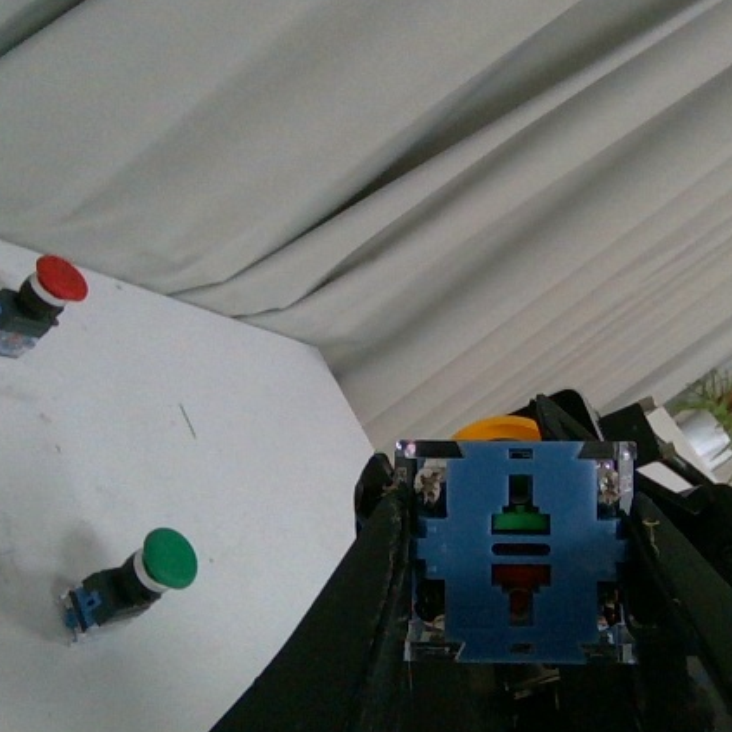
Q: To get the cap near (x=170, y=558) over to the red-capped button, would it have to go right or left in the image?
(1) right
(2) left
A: 2
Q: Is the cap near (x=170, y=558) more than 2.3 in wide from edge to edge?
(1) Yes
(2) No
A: 2
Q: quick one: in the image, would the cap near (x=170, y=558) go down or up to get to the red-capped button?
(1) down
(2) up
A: 2
